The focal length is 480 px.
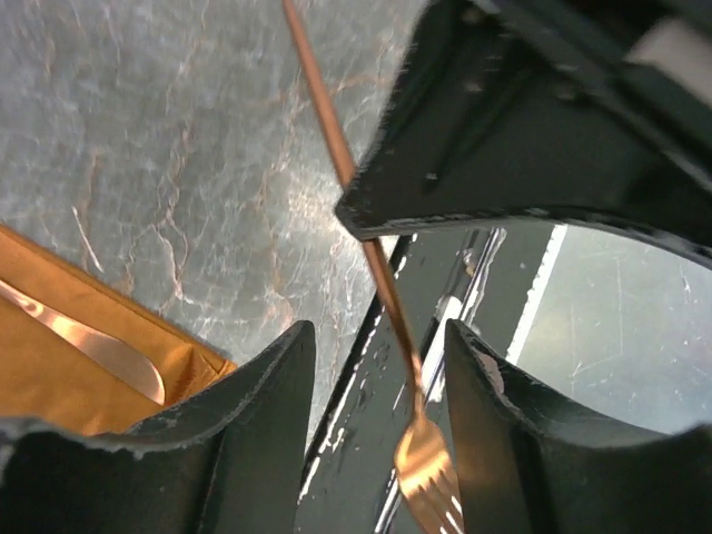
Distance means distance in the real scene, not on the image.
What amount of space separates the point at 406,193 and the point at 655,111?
2.72 inches

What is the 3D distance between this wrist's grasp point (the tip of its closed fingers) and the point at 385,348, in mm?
173

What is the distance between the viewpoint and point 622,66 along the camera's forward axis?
0.087 m

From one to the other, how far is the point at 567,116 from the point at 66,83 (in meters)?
0.235

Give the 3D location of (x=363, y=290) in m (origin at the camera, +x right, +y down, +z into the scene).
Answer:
(0.005, 0.015, 0.309)

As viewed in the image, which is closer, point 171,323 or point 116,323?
point 116,323

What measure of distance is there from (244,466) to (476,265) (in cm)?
29.8

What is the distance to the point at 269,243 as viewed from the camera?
283 mm

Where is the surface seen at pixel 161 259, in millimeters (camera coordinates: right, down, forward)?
(-102, -4, 259)

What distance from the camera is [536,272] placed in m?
0.367

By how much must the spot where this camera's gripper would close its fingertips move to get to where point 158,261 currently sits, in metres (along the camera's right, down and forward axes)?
(-0.110, -0.022, 0.109)

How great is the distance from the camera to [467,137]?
124 mm

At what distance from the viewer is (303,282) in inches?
11.51

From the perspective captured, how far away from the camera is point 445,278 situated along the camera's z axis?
1.098ft

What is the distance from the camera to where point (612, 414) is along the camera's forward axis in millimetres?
414

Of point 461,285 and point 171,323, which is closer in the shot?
point 171,323

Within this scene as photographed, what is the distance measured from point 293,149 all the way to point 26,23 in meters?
0.135

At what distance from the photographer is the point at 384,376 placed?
12.54 inches

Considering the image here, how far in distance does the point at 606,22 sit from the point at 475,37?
34 millimetres

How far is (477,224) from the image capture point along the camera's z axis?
12.6 cm

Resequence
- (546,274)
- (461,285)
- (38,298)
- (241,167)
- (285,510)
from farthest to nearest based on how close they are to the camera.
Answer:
(546,274)
(461,285)
(241,167)
(38,298)
(285,510)

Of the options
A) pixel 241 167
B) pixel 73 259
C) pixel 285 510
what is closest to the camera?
pixel 285 510

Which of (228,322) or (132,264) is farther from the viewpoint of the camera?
(228,322)

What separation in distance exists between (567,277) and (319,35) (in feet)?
0.860

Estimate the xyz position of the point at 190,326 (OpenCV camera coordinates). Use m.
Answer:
(-0.089, 0.032, 0.267)

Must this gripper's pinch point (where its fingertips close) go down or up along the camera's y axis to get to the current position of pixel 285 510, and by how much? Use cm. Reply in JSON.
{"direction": "down", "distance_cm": 2.8}

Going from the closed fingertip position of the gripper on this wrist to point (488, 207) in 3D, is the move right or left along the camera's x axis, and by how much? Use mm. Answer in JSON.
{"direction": "right", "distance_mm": 27}
